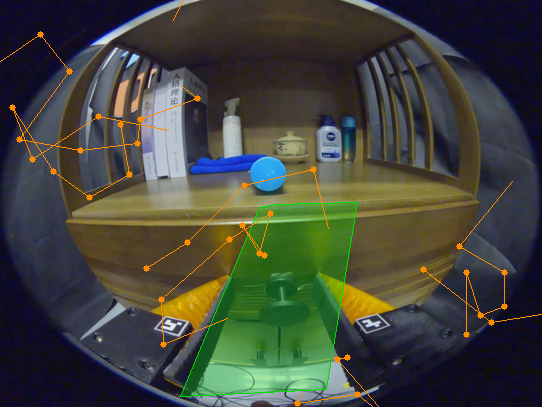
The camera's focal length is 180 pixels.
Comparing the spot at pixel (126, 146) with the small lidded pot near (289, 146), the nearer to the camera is the spot at pixel (126, 146).
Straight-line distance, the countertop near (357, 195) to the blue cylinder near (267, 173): 78 mm.
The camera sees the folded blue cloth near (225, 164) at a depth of 319 mm.
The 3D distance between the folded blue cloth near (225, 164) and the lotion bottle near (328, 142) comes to 251 mm.
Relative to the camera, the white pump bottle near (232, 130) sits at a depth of 388 mm.
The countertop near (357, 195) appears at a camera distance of 138 mm.
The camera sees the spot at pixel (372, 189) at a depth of 156 mm.
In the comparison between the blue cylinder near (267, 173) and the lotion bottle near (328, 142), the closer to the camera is the blue cylinder.
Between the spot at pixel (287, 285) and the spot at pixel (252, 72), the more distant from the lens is the spot at pixel (252, 72).
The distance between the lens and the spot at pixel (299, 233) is 122 mm.
